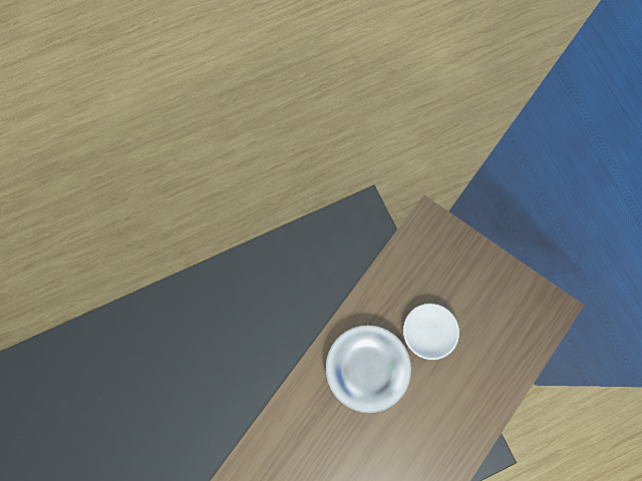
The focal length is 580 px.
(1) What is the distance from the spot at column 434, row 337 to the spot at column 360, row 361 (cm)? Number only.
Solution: 15
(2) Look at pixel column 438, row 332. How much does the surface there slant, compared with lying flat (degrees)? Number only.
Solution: 2
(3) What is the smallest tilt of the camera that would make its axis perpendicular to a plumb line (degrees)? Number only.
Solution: 76
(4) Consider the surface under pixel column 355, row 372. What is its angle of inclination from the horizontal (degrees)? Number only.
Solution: 0
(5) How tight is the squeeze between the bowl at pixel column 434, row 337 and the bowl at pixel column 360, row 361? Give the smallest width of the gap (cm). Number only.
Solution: 1
